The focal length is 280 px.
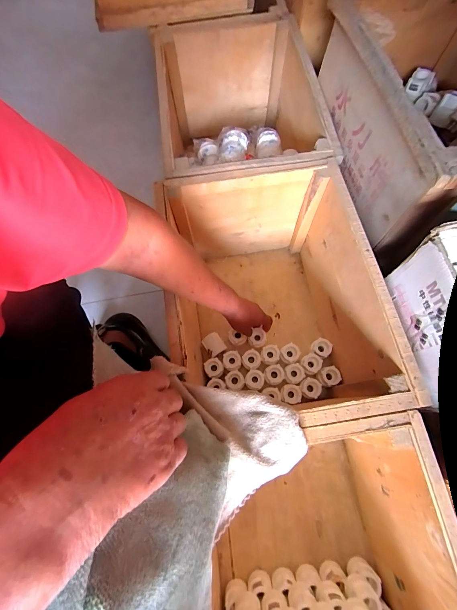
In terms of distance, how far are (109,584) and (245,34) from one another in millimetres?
910

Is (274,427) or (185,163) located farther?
(185,163)

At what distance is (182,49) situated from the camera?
2.174 feet

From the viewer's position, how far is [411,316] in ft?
1.26

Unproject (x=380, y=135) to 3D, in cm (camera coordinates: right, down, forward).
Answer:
(23.2, -25.7, 42.3)

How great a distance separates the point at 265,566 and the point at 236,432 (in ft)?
1.23

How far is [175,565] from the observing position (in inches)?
7.47

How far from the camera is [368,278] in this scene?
0.41 meters

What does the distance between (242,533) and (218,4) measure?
1.10 meters

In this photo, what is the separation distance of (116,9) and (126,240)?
0.68 meters

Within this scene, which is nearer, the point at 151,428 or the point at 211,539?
the point at 151,428

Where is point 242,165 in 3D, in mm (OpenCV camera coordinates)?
(24, -239, 477)

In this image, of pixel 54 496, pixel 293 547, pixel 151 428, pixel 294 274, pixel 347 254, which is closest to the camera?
pixel 54 496

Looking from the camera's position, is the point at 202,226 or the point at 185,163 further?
the point at 202,226

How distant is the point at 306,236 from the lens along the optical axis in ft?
2.09

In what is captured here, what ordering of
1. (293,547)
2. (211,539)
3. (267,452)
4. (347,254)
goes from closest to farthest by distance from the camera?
1. (211,539)
2. (267,452)
3. (347,254)
4. (293,547)

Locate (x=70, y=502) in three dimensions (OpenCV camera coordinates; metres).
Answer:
(-0.072, 0.091, 0.128)

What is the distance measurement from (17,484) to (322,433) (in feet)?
1.00

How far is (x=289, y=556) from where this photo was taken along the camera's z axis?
51.3cm

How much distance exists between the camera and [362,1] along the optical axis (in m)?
0.48

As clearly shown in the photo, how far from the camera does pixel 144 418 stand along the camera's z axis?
7.12 inches

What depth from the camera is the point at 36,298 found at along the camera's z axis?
33.4 centimetres

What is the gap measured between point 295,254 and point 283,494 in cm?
52.7
